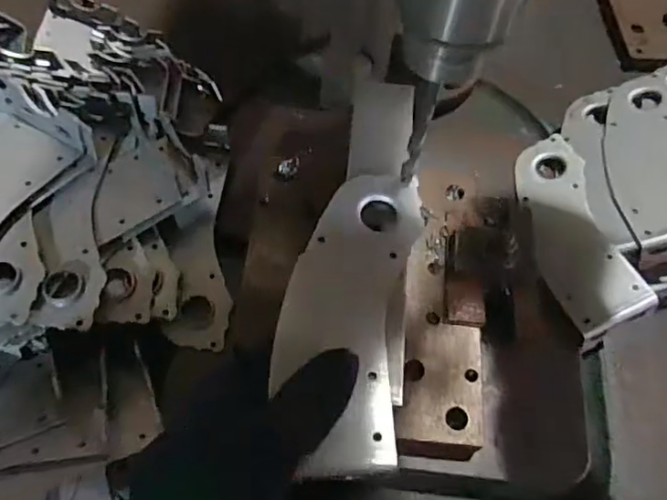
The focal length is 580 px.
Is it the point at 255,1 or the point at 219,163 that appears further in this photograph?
the point at 255,1

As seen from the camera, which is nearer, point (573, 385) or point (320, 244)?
point (320, 244)

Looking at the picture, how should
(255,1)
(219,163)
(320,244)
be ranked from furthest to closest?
(255,1)
(219,163)
(320,244)

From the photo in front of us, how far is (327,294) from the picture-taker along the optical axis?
315mm

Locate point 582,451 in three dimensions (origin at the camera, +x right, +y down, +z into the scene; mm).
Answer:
(174, 141, 403)

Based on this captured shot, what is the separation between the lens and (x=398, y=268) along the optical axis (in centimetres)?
32.5

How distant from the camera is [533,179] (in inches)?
19.65

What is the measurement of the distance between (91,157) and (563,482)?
409mm

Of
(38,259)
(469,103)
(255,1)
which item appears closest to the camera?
(38,259)

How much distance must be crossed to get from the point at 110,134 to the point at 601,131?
419 mm

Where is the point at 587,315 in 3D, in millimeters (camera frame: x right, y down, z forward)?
(190, 49, 432)

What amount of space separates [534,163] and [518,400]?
0.684 ft

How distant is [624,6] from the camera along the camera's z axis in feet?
2.299

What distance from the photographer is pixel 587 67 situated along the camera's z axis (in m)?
0.672

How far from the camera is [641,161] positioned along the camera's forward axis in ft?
1.586

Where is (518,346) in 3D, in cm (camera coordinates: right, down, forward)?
(13.7, 7.1, 42.7)

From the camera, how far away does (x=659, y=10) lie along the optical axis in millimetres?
693

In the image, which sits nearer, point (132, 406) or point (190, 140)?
point (132, 406)

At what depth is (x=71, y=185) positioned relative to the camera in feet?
1.393

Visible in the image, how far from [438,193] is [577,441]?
0.208 meters

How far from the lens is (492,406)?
0.415 metres

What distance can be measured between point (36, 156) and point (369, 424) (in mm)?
306

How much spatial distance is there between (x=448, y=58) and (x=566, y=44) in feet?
1.726
